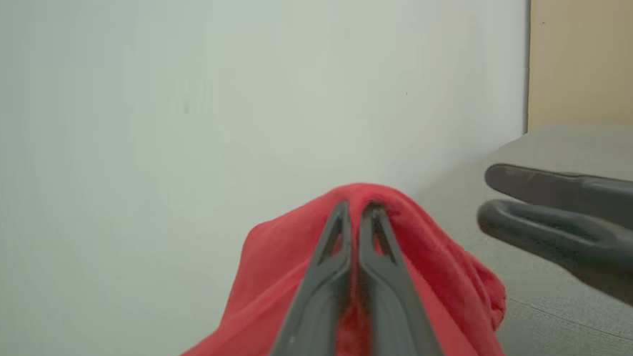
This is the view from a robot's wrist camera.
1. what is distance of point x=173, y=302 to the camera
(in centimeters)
52.6 cm
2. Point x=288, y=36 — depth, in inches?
24.7 in
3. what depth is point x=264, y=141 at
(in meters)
0.615 m
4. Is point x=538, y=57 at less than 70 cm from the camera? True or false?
false
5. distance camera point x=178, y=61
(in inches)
20.3 in
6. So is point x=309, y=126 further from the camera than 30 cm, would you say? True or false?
true
